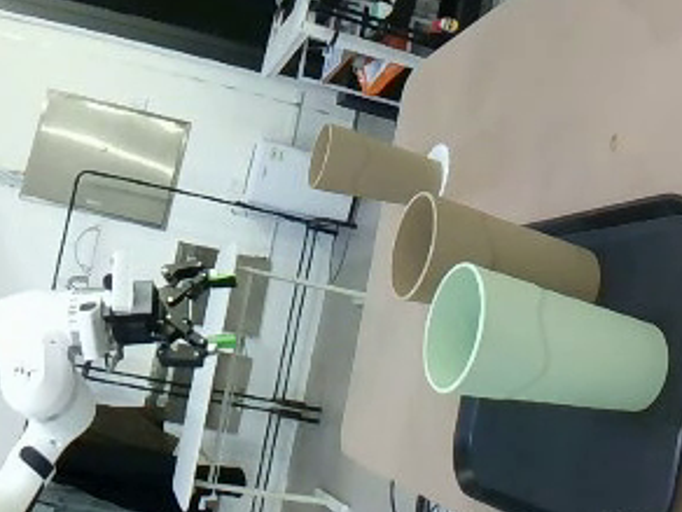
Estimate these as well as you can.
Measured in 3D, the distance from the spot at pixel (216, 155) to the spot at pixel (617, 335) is 410 cm.
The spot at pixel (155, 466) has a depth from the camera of 377 cm.
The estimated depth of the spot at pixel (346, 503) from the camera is 352 cm.
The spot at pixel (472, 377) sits 52 cm from the camera.
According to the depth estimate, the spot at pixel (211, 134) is 452 cm from the camera.
